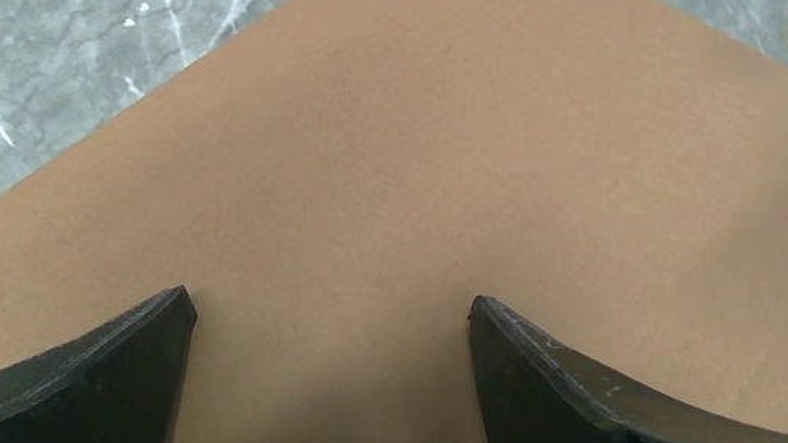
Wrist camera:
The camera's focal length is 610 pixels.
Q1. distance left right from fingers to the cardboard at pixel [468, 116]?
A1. Right by 4.4 centimeters

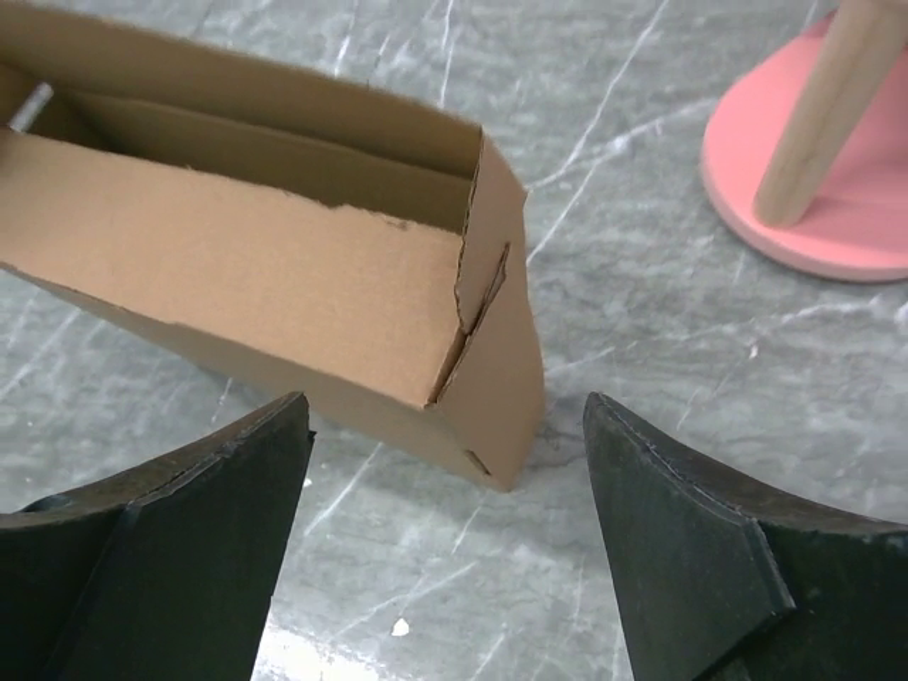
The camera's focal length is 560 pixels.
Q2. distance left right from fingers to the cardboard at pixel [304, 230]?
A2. Left by 5.2 centimeters

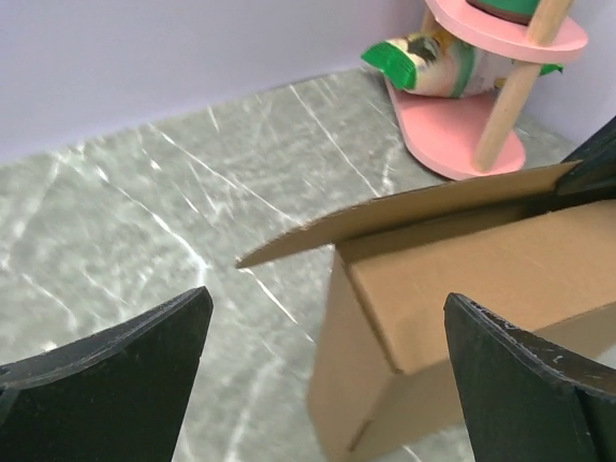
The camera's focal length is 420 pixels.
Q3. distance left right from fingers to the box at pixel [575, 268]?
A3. Right by 13.2 centimeters

